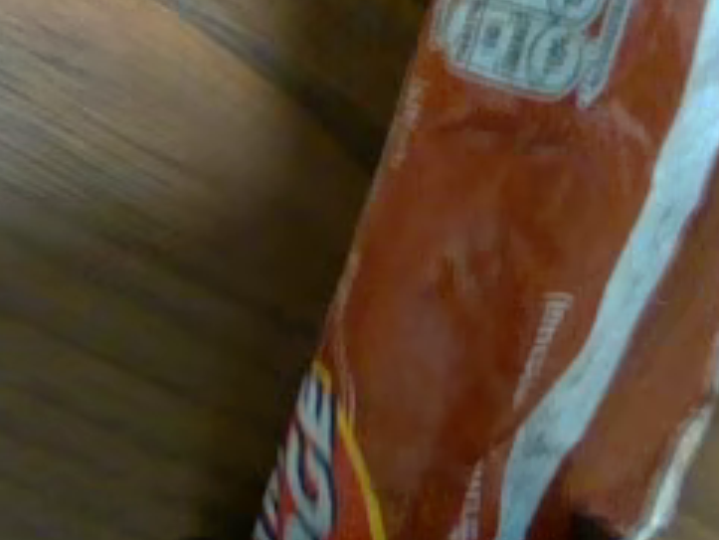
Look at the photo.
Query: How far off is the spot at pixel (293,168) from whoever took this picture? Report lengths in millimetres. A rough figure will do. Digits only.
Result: 91
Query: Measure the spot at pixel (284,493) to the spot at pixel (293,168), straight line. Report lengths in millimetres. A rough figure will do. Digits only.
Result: 30
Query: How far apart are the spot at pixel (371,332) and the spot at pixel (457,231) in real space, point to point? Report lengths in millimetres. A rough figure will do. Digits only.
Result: 10
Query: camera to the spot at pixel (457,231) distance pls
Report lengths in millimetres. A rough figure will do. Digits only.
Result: 71
